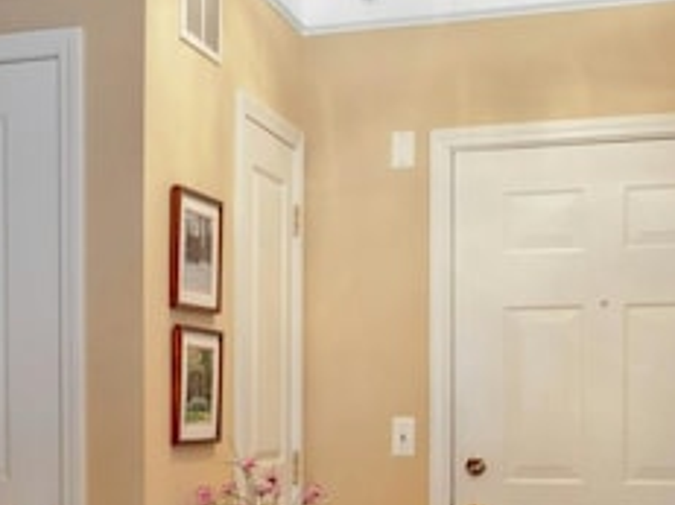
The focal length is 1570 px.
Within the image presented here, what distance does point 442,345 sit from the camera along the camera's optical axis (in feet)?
16.2

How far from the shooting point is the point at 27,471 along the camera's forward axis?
3.63m

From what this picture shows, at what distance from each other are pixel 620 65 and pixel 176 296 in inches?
69.5

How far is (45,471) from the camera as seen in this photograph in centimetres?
362

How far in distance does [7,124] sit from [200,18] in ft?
2.00

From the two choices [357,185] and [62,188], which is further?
[357,185]

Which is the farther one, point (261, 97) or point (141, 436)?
point (261, 97)

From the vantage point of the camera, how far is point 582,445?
4831 millimetres

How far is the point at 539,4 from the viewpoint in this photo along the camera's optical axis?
494cm

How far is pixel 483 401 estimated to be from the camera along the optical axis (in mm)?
4906

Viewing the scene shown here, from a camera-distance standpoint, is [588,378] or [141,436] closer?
[141,436]

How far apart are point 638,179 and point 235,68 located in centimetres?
131

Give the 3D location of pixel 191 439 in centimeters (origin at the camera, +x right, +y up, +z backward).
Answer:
(-36, -46, -386)

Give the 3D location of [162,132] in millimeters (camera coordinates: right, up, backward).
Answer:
(-418, 286, -3755)

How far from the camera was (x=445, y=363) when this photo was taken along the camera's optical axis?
4922mm

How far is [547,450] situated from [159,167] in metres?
1.74

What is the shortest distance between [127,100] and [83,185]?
0.73 ft

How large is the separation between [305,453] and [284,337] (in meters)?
0.42

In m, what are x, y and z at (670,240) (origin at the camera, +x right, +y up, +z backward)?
(0.97, 0.03, -4.85)

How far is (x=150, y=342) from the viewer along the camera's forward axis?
3647mm

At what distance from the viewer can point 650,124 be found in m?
4.85
